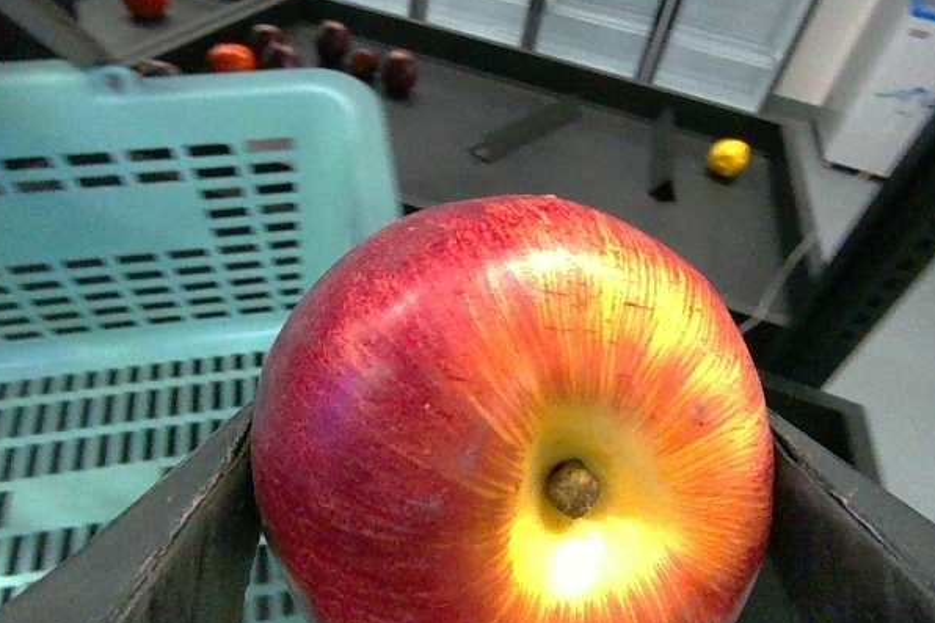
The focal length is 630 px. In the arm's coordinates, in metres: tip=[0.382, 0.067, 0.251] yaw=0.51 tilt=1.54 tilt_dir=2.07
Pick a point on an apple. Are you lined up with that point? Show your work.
Apple: at (472, 377)
Spot straight below the gripper: (506, 428)
Gap right in the image: about -0.011 m
Gap up in the image: about -0.019 m, ignoring height (the point only appears above the landing spot because of the viewpoint)
Image right, in the arm's axes = (cos(yaw), sin(yaw)) = (cos(0.51), sin(0.51)) = (0.873, 0.488)
Image up, in the arm's axes = (-sin(yaw), cos(yaw)) = (-0.488, 0.873)
Move = gap right * image right + gap up * image up = -0.011 * (0.873, 0.488) + (-0.019) * (-0.488, 0.873) = (0.000, -0.022) m
Goal = tip + move = (0.382, 0.067) + (0.000, -0.022) = (0.382, 0.045) m
Distance to move = sqrt(0.000^2 + (-0.022)^2) = 0.022 m
Lined up (within 0.02 m)? 0.022 >= 0.02, so no
